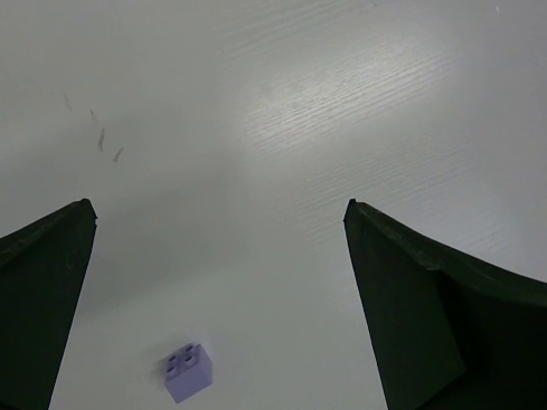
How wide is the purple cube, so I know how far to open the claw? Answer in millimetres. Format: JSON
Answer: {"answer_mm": 40}
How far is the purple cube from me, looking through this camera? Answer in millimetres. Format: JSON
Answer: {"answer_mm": 331}
